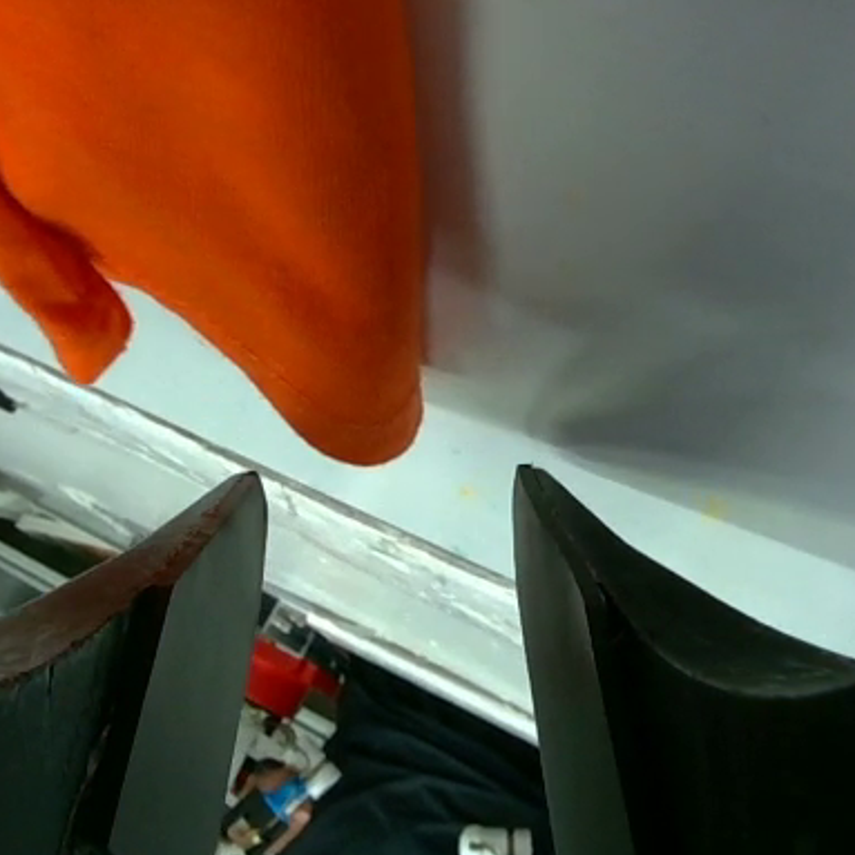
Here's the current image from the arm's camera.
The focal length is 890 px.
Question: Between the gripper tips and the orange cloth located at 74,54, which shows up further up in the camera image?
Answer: the orange cloth located at 74,54

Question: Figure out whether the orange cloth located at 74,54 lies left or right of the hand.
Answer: left

